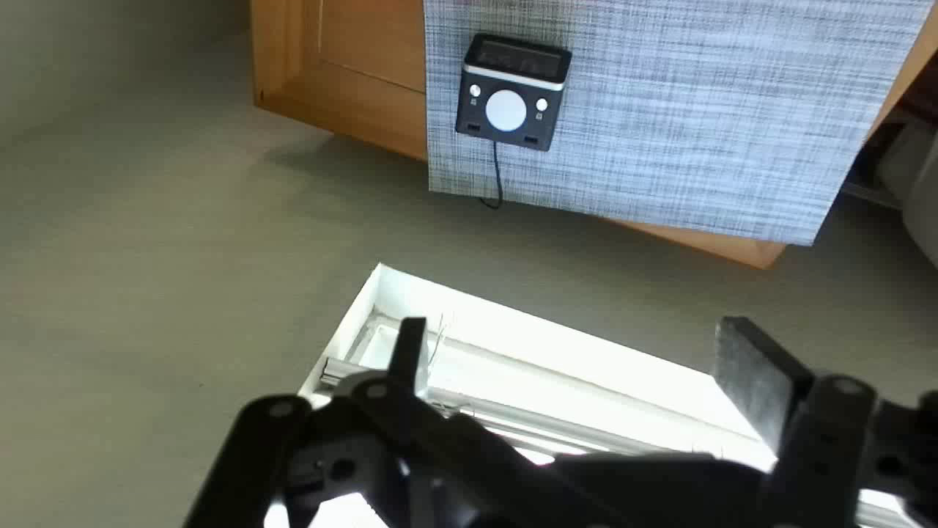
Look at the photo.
Q1. Set the gripper width for the black gadget: how wide is it in cm? Answer in JSON.
A1. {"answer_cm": 9.6}

Q2. Tell me how far it is between the black gadget @ (513, 94) and the grey mat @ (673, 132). [cm] Answer in JSON.
A2. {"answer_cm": 18.1}

Q3. distance from camera to the grey mat in cm? Answer in JSON.
A3. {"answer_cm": 56.2}

